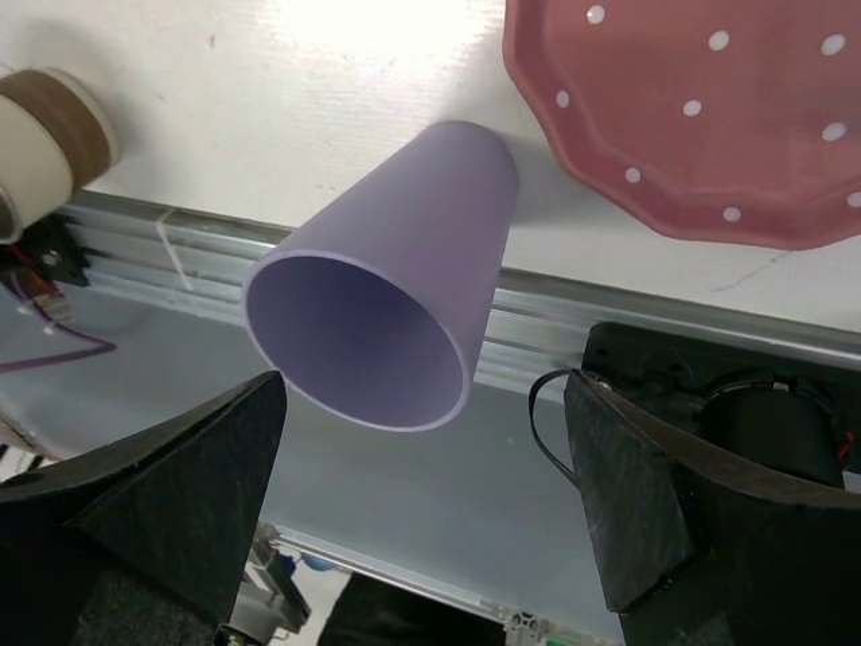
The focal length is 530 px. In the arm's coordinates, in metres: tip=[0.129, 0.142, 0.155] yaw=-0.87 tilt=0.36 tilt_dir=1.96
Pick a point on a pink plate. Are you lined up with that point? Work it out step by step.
Pink plate: pixel (706, 113)
Going straight down, the gripper lands at: (457, 315)
Error right in the picture ≈ 0.065 m
Error up in the picture ≈ 0.032 m
Picture right, in the arm's axes = (cos(yaw), sin(yaw)) = (cos(-0.87), sin(-0.87)) = (0.645, -0.764)
Picture up, in the arm's axes = (-sin(yaw), cos(yaw)) = (0.764, 0.645)
Move = error right × picture right + error up × picture up = 0.065 × (0.645, -0.764) + 0.032 × (0.764, 0.645) = (0.066, -0.029) m
New position = tip + move = (0.129, 0.142) + (0.066, -0.029) = (0.195, 0.113) m
Distance to move = √(0.066² + (-0.029)²) = 0.072 m
Lined up (within 0.02 m)? 0.072 ≥ 0.02, so no
